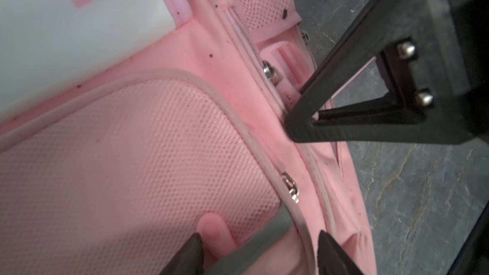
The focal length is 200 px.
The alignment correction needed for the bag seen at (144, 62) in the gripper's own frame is 2 inches to the left and 3 inches up.
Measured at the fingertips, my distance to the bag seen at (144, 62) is 4 inches.
